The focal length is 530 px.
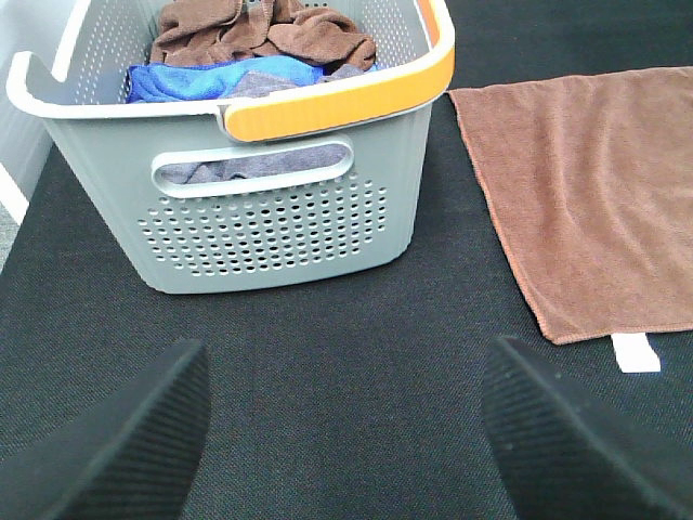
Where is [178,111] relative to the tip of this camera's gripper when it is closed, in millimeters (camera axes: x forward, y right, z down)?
(160, -87, -97)

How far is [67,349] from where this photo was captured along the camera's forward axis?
409mm

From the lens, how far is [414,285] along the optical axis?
43.7cm

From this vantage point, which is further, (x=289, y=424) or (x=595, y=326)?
(x=595, y=326)

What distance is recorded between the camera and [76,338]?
0.415 metres

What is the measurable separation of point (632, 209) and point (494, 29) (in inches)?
12.66

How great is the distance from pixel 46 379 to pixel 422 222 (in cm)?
32.3

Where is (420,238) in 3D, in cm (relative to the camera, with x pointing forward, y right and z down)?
(46.8, 6.7, 0.2)

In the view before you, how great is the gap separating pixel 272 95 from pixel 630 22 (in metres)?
0.602

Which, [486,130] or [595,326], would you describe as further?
[486,130]

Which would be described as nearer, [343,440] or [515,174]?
[343,440]

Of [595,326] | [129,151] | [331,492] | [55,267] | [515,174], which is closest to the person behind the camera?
[129,151]

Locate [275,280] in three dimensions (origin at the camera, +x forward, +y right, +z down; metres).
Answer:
(0.423, -0.055, 0.035)

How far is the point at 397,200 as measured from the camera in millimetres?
389

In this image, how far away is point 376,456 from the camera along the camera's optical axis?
1.152 feet

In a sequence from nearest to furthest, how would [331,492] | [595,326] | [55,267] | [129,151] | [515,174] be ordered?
[129,151] < [331,492] < [595,326] < [55,267] < [515,174]

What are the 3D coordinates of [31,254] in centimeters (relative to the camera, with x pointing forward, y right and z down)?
(47.1, -27.3, 1.5)

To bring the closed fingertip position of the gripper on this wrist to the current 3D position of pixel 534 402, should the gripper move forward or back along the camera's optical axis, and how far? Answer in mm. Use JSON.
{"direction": "back", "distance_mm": 26}

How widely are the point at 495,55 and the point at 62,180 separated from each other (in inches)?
19.73

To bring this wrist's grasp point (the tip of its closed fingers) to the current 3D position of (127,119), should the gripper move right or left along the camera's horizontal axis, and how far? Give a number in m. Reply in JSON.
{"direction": "left", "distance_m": 0.116}

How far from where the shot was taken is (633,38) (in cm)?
66.1

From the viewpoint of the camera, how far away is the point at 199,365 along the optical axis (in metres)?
0.111

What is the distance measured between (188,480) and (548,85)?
602 millimetres

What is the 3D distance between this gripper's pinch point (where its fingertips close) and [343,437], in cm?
26.1

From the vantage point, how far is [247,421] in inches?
14.53

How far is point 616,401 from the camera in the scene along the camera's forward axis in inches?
14.55

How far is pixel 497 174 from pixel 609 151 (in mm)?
117
